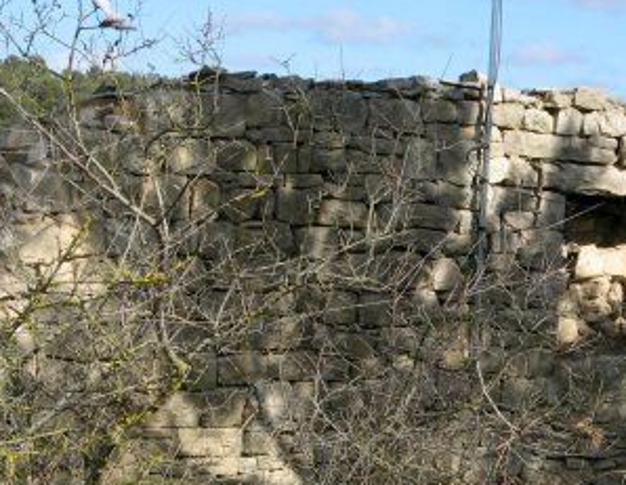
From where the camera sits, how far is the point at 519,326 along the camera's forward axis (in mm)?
8623

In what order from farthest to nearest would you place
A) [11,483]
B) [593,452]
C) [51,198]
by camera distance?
[593,452] > [51,198] > [11,483]

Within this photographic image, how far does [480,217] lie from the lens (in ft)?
27.8

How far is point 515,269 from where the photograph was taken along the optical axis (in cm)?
859

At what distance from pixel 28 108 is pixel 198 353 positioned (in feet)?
4.50

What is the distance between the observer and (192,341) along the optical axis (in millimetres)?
7083

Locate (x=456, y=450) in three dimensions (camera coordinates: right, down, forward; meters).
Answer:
(0.66, 0.95, 7.04)

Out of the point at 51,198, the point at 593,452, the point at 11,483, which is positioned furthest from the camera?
the point at 593,452

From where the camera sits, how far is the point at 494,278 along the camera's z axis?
854cm

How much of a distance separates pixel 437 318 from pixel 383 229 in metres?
0.63

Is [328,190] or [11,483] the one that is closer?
[11,483]

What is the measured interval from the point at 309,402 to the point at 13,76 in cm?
240

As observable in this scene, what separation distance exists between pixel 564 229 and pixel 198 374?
119 inches

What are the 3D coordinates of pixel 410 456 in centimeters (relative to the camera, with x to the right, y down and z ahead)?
(42, 91, 657)

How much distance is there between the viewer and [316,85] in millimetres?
8107

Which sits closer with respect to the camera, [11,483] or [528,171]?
[11,483]

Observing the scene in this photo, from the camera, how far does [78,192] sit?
744 cm

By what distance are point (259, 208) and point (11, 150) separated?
1.29 m

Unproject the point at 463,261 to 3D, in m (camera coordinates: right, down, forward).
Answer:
(0.83, 0.10, 8.50)

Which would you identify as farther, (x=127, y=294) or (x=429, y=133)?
(x=429, y=133)

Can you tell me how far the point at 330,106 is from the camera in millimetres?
8112

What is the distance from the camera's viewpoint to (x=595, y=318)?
30.0 feet

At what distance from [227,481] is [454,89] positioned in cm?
245
